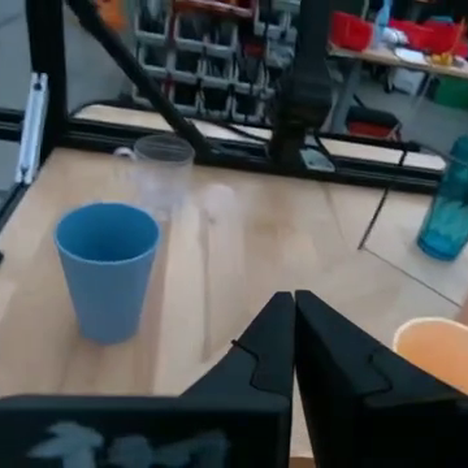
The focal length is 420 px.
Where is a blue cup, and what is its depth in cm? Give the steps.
Location: (108, 232)
Endpoints: (83, 335), (115, 203)
Apparent size = √((115 − 83)² + (335 − 203)²) = 136 px
Actual size ≈ 11.7 cm
Depth = focal length × actual size ÷ apparent size = 420 × 11.7 ÷ 136 = 36.1 cm
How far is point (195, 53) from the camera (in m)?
2.13
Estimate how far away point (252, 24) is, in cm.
211.9
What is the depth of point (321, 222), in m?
0.60
